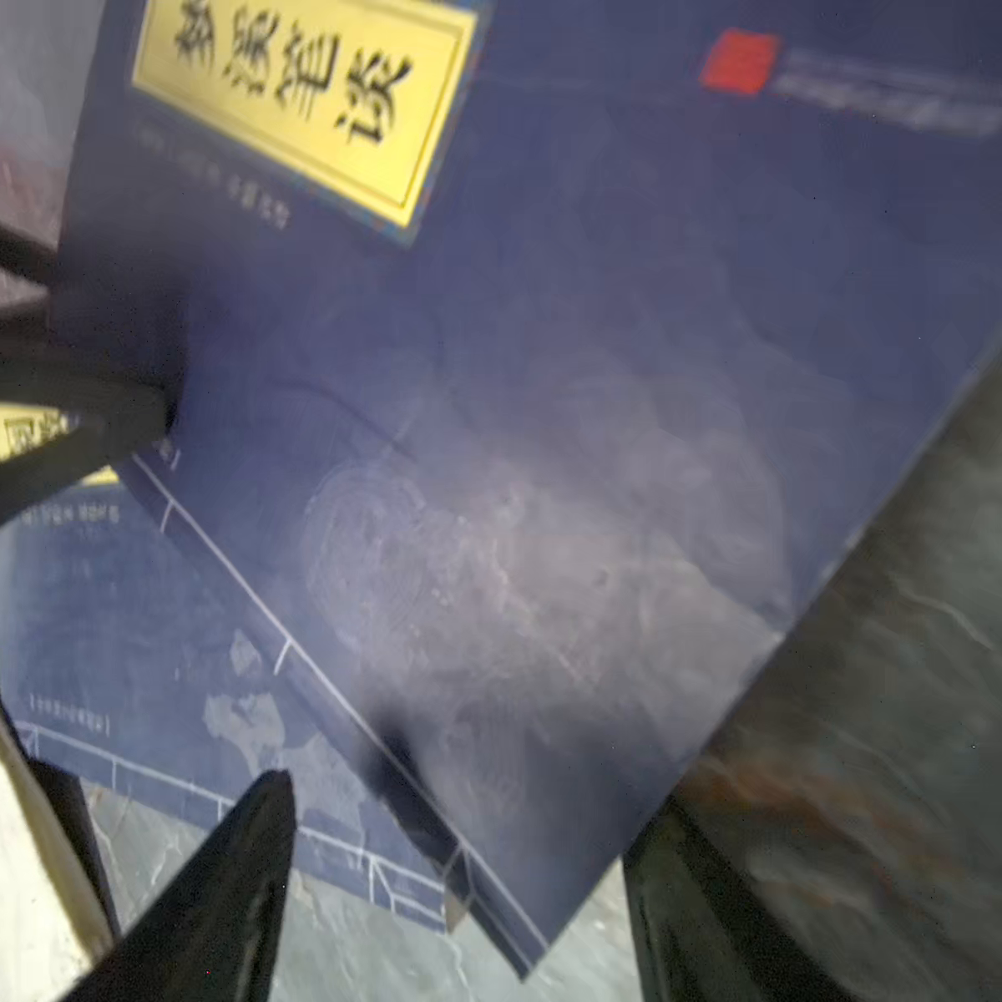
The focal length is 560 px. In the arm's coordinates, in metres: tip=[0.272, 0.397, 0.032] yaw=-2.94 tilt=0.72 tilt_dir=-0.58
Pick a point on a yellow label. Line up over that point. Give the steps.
Yellow label: pixel (324, 81)
Where the gripper would land: (454, 796)
Error right in the picture ≈ -0.022 m
Error up in the picture ≈ 0.120 m
Picture right, in the arm's axes = (cos(yaw), sin(yaw)) = (cos(-2.94), sin(-2.94)) = (-0.980, -0.200)
Picture up, in the arm's axes = (-sin(yaw), cos(yaw)) = (0.200, -0.980)
Move = error right * picture right + error up * picture up = -0.022 * (-0.980, -0.200) + 0.120 * (0.200, -0.980) = (0.046, -0.113) m
New position = tip + move = (0.272, 0.397) + (0.046, -0.113) = (0.318, 0.284) m
Distance to move = sqrt(0.046^2 + (-0.113)^2) = 0.122 m
Lined up to begin with (within 0.02 m)? 0.122 >= 0.02, so no
